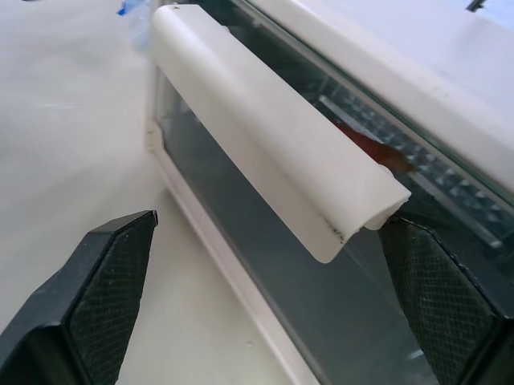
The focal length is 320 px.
the cream bar handle width across ... 3.1 centimeters
Euclidean distance the cream bar handle to the sausage tray ... 5.1 centimeters
the cream bar handle distance from viewpoint ... 9.2 centimeters
the sausage tray depth estimate ... 9.1 centimeters
